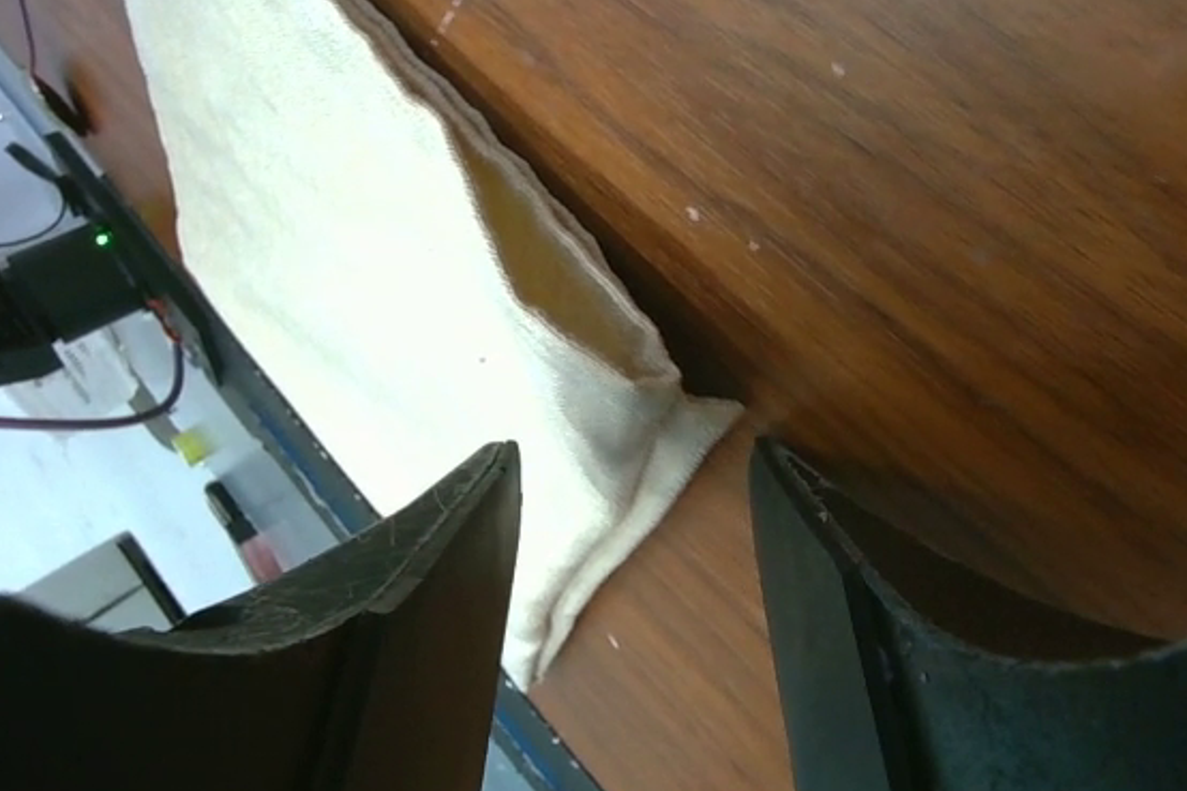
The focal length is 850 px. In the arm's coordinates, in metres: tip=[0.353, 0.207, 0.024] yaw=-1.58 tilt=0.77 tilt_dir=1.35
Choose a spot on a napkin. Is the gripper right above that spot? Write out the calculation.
Napkin: at (326, 258)
Where the gripper would land: (668, 431)
Error right in the image ≈ -0.149 m
Error up in the image ≈ -0.036 m (as if seen from straight overhead; perspective puts the point's pixel above the landing spot)
Image right, in the arm's axes = (cos(yaw), sin(yaw)) = (cos(-1.58), sin(-1.58)) = (-0.009, -1.000)
Image up, in the arm's axes = (-sin(yaw), cos(yaw)) = (1.000, -0.009)
Move = error right * image right + error up * image up = -0.149 * (-0.009, -1.000) + (-0.036) * (1.000, -0.009) = (-0.035, 0.149) m
New position = tip + move = (0.353, 0.207) + (-0.035, 0.149) = (0.318, 0.356) m
Distance to move = sqrt((-0.035)^2 + 0.149^2) = 0.153 m
Lined up (within 0.02 m)? 0.153 >= 0.02, so no
